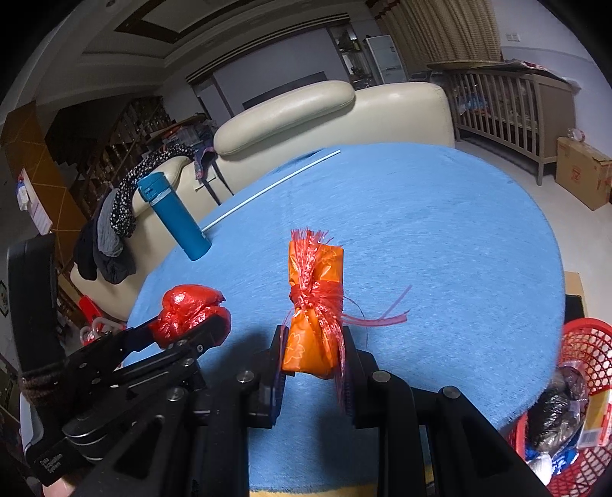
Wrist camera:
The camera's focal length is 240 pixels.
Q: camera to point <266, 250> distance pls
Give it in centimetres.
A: About 39.6 cm.
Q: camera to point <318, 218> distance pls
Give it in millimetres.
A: That's 411 mm.
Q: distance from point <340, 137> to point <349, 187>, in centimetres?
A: Approximately 36.5 cm.
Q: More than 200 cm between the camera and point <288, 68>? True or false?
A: true
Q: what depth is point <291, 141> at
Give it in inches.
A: Its depth is about 28.0 in.
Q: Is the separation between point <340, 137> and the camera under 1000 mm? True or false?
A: true
